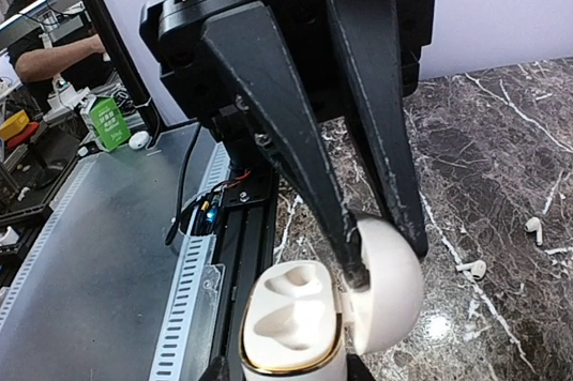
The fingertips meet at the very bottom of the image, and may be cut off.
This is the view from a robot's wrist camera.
| measured depth of the small white plastic charging case at (298, 315) (centimetres) | 7.7 |
| L/R offset from the gripper to the small white plastic charging case at (298, 315) (centimetres) | right: 0.3 |
| Cam view up-or-down from the gripper's centerline for the small white plastic charging case at (298, 315) | up |
